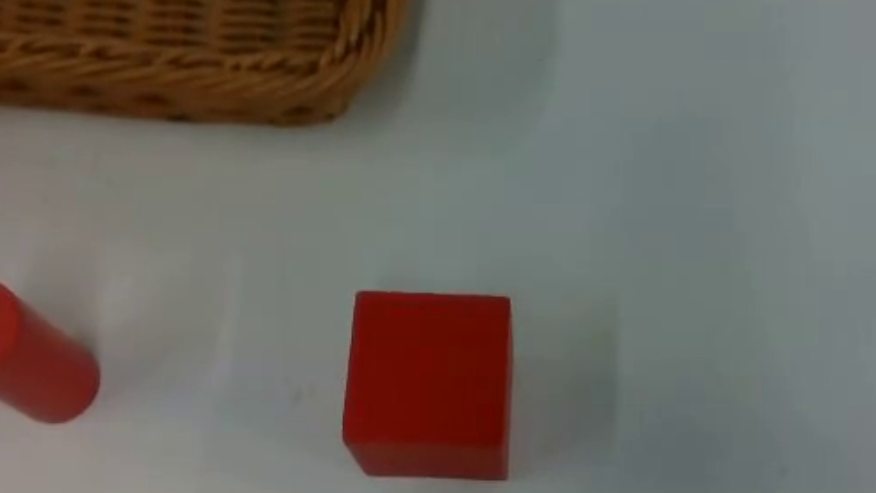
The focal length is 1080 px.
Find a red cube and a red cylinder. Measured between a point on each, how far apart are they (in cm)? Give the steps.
Red cube: at (430, 383), depth ≈ 32.2 cm
Red cylinder: at (24, 367), depth ≈ 32.7 cm
Gap across the image ≈ 12.1 cm
Depth gap = 32.7 − 32.2 = 0.5 cm
Distance = √(gap across the image² + depth gap²) = √(12.1² + 0.5²) = 12.1 cm
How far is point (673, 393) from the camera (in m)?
0.375
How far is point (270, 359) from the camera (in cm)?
37.9
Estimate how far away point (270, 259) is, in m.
0.391
